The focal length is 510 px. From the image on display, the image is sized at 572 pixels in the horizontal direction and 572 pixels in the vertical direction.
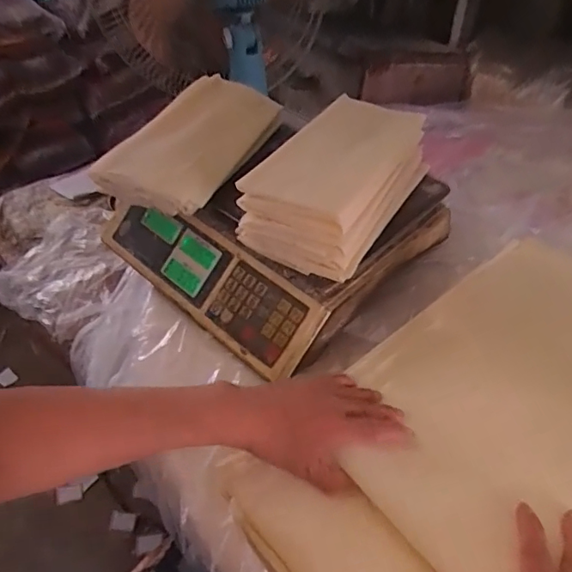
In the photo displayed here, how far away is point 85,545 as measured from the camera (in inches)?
36.93

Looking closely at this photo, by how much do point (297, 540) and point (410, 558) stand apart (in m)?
0.085

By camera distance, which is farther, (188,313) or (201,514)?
(188,313)

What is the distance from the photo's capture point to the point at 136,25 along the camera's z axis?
0.797 m

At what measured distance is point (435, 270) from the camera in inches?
25.41

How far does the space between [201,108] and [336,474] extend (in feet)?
1.629

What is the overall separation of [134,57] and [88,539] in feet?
2.884

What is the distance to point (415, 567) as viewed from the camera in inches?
14.76

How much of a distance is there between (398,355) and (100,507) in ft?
2.447

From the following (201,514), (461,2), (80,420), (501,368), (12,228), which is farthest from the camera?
(461,2)

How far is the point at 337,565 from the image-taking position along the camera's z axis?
1.256ft

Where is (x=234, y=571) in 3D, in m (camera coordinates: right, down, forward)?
(-0.044, 0.248, 0.446)

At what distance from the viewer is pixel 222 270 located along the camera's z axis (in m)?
0.601

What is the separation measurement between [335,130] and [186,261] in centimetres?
22.9

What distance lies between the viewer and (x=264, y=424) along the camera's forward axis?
0.405 metres

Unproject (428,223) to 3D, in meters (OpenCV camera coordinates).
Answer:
(0.174, -0.076, 0.629)

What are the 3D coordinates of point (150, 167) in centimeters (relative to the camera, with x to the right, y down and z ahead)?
(-14.8, -12.9, 56.2)

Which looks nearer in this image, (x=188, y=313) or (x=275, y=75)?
(x=188, y=313)

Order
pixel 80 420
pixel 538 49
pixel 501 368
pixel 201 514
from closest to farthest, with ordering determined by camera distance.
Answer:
pixel 80 420, pixel 201 514, pixel 501 368, pixel 538 49

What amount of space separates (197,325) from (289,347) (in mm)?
124

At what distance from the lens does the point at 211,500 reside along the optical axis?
450mm

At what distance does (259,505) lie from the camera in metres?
0.414

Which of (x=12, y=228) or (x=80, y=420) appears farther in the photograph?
(x=12, y=228)
